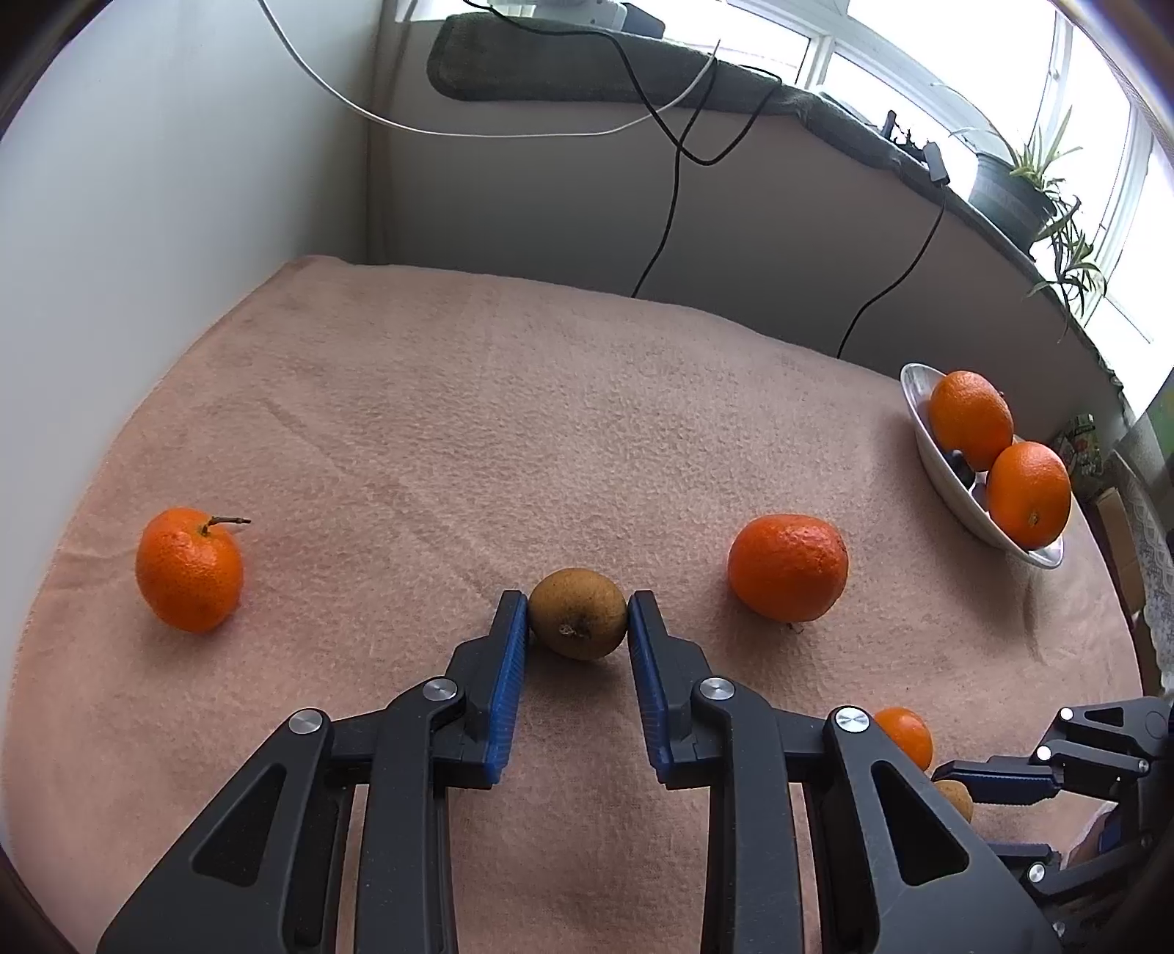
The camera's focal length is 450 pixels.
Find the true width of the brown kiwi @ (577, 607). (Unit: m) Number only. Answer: 0.026
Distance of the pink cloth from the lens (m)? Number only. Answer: 0.160
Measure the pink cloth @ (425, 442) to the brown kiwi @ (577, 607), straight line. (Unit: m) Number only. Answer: 0.089
